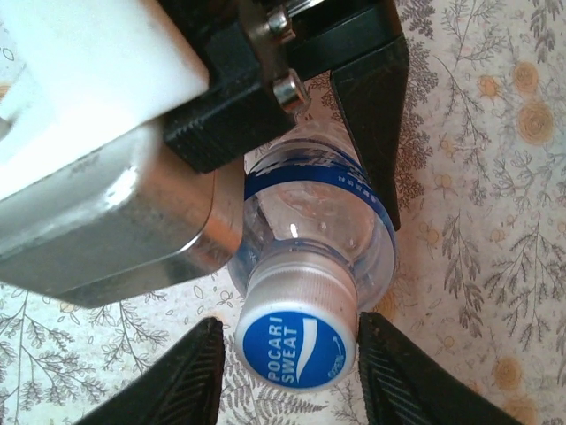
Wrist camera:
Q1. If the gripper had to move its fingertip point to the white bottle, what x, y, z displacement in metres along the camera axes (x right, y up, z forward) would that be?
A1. (0.006, 0.019, -0.004)

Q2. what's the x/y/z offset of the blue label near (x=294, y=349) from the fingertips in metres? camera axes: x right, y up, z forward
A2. (0.000, -0.001, -0.012)

